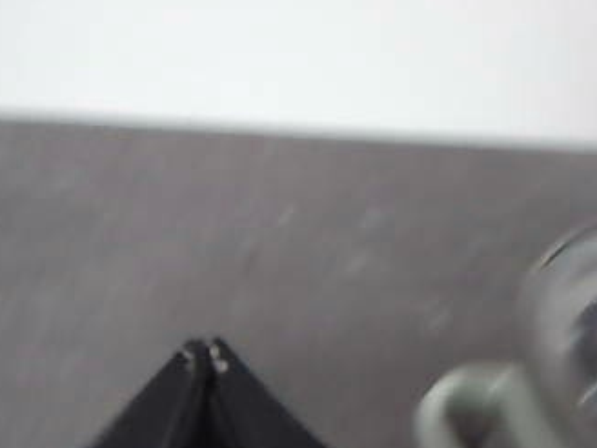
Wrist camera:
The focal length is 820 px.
Guess how far the spot at 375,62 is from the lens. Reply in plain English. 79.6 cm from the camera.
farther from camera: the spot at 82,234 or the spot at 399,399? Reply in plain English. That would be the spot at 82,234.
How far apart, point to point, are the spot at 505,153 and the spot at 399,399? Reply in plain English. Somewhere around 40.2 cm.
The spot at 548,430 or the spot at 59,326, which one's closer? Reply in plain English. It's the spot at 548,430.
